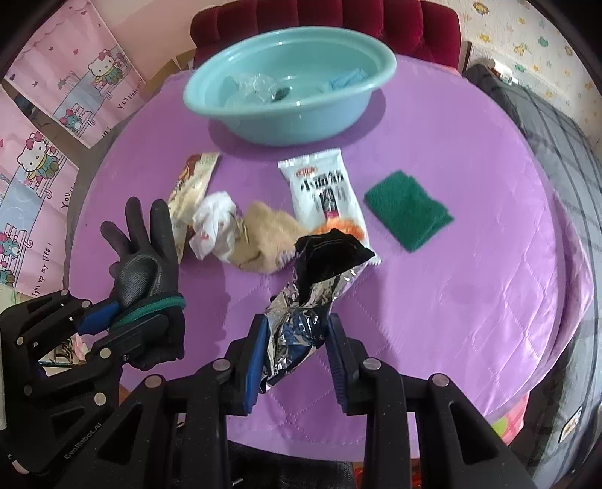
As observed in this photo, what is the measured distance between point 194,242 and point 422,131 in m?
0.306

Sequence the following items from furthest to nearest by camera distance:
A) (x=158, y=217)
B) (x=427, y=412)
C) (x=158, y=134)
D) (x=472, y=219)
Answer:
(x=158, y=134) → (x=472, y=219) → (x=158, y=217) → (x=427, y=412)

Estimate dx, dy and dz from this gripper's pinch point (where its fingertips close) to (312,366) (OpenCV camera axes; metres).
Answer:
(0.012, 0.057, 0.062)

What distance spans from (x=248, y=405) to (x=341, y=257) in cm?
7.4

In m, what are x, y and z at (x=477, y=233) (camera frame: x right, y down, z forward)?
(0.191, -0.029, 0.189)

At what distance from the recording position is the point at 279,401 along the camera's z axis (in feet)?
0.610

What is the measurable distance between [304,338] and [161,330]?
3.46 inches

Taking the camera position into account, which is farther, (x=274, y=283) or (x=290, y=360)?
(x=274, y=283)

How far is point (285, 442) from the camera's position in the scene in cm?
17.2

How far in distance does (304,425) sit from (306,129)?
0.296m

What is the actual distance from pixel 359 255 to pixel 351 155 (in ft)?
0.615

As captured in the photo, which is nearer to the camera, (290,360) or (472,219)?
(290,360)

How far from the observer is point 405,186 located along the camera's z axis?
0.209m

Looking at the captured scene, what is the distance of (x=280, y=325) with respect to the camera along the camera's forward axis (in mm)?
109

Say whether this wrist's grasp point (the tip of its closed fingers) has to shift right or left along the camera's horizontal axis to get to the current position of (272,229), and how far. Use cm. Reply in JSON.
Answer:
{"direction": "left", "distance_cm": 2.0}

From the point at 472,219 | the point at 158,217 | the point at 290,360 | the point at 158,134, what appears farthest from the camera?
the point at 158,134

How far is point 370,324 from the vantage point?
0.191 metres

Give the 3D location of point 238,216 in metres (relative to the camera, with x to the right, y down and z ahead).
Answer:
(-0.064, -0.049, 0.245)

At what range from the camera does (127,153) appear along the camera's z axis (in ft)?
1.071

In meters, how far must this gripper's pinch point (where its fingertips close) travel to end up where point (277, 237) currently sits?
0.076

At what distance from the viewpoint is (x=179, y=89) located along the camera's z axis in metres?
0.367

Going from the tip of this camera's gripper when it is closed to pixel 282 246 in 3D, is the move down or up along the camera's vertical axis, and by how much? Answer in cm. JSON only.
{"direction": "up", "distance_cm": 4.8}

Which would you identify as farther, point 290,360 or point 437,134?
point 437,134

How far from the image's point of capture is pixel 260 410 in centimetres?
18.6

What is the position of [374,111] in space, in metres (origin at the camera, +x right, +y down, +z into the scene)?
(0.109, -0.209, 0.261)

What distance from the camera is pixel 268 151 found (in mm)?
267
